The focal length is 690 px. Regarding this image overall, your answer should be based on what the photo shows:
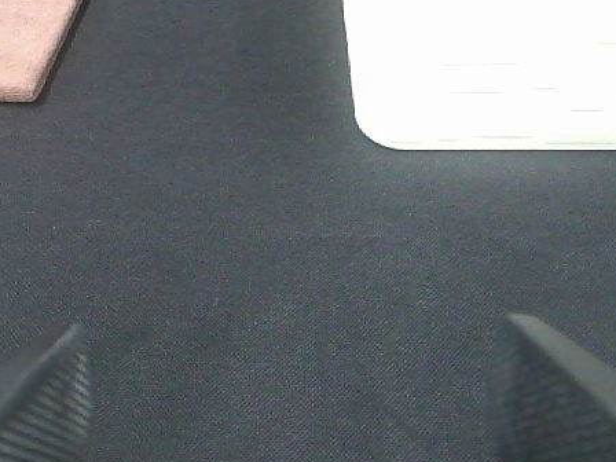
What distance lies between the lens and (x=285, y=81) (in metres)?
0.509

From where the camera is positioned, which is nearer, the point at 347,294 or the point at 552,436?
the point at 552,436

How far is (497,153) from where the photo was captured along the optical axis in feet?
1.558

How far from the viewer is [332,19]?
553 mm

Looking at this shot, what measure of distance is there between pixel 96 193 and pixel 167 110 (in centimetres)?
8.5

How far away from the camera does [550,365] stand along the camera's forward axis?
10.2 centimetres

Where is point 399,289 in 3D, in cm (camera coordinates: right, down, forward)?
(5.3, 3.4, 40.8)

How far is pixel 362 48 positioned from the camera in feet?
1.377

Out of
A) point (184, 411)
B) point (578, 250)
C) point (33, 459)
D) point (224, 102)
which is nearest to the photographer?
point (33, 459)

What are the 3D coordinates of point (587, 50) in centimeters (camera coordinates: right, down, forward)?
(15.6, -10.2, 38.8)

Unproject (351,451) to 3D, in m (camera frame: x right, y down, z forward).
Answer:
(0.021, 0.110, 0.352)

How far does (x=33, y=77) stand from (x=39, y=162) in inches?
3.00

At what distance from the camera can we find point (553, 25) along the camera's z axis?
1.221 feet

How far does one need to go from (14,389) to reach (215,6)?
0.511 m

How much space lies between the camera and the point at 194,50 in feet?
1.724

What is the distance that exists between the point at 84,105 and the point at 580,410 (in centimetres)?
45.1

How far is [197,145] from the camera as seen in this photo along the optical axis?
18.42 inches

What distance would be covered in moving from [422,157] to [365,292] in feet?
0.381

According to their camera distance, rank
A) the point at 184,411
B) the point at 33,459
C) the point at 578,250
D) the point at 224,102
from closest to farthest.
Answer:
the point at 33,459 → the point at 184,411 → the point at 578,250 → the point at 224,102

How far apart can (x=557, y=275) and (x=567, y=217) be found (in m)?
0.046

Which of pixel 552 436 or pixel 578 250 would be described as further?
pixel 578 250

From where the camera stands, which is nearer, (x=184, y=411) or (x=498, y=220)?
(x=184, y=411)

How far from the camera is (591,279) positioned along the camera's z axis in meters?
0.418
